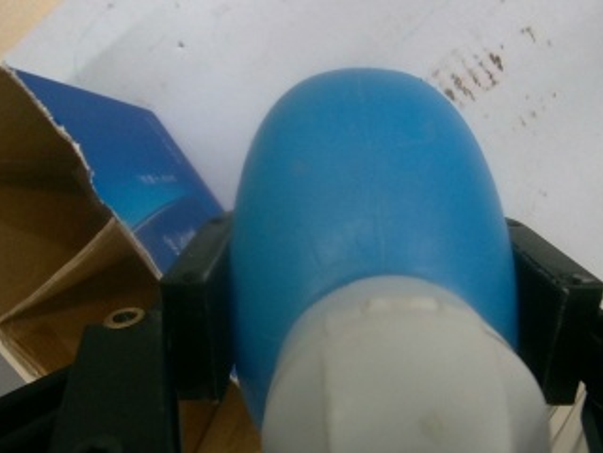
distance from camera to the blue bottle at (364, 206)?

0.076 meters

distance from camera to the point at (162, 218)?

0.262 meters

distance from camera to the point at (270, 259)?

0.079 meters

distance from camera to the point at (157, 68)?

0.365 meters

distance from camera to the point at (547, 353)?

0.076 meters

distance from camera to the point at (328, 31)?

0.343 meters

